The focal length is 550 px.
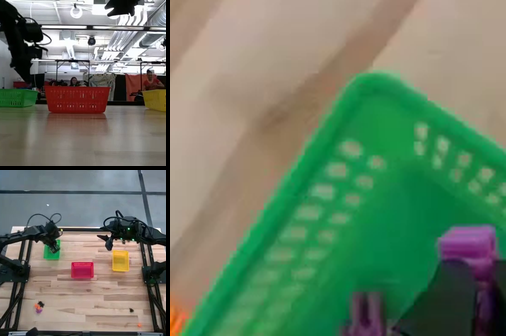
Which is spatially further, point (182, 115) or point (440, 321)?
point (182, 115)

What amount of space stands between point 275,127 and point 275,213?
6.3cm

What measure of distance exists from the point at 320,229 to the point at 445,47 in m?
0.074

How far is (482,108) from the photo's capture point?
0.183 m

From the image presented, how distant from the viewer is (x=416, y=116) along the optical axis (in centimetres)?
14.4

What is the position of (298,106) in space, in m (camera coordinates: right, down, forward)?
(-0.013, -0.021, 0.195)

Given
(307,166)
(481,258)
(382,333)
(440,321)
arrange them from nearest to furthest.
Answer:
(440,321)
(481,258)
(307,166)
(382,333)

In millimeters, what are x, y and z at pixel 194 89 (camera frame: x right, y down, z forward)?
(-48, -27, 203)

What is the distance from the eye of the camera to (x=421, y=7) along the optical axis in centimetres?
18.8

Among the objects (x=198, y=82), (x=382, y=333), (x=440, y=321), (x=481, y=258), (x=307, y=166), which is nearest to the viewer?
(x=440, y=321)

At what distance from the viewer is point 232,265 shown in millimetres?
141

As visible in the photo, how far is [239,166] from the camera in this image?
19.9 cm

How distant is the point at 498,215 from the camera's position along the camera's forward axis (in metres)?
0.175

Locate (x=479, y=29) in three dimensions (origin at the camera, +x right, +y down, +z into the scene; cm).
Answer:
(4.8, -4.7, 18.4)

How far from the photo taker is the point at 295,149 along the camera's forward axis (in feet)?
0.640

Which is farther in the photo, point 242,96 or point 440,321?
point 242,96

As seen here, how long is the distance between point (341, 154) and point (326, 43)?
2.24 inches

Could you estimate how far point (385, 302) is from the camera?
186 mm

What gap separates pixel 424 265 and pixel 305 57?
82 millimetres

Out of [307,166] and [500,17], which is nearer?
[307,166]

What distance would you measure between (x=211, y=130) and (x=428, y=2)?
0.284ft

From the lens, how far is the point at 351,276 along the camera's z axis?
189 mm

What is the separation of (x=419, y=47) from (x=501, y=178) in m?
0.063
